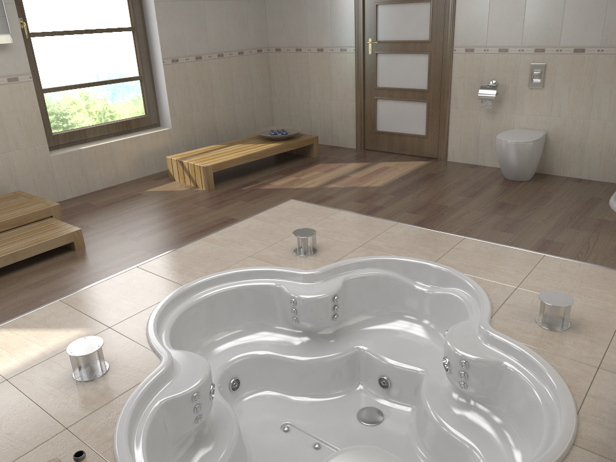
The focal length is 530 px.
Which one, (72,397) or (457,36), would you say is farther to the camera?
(457,36)

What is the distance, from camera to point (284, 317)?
3.16 m

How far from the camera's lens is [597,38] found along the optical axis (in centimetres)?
414

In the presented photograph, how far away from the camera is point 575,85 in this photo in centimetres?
434

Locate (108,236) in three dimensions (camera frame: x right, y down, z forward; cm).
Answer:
(-142, 4, 379)

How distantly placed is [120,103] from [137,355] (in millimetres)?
3346

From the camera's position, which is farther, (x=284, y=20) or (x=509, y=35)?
(x=284, y=20)

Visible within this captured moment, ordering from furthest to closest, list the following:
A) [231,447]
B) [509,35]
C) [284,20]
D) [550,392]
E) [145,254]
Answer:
[284,20]
[509,35]
[145,254]
[231,447]
[550,392]

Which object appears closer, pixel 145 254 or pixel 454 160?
pixel 145 254

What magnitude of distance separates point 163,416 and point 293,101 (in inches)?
182

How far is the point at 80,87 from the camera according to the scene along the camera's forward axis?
4722 millimetres

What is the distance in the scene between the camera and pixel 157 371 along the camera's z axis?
228cm

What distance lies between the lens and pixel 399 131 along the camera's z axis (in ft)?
18.1

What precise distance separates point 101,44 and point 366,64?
2.55 m

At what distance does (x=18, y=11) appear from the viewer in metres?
4.20

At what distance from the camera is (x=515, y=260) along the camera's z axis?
10.3 feet

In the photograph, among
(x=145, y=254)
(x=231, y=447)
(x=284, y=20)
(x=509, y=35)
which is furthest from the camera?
(x=284, y=20)

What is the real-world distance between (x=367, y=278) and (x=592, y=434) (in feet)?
5.05

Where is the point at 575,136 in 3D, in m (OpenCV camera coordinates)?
(2.24, -0.79, 4.46)

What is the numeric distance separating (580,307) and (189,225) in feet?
8.55

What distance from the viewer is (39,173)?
4.42 m

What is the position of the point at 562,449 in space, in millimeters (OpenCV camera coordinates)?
(849, 728, 1782)

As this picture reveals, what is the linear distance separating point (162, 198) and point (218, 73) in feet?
6.04
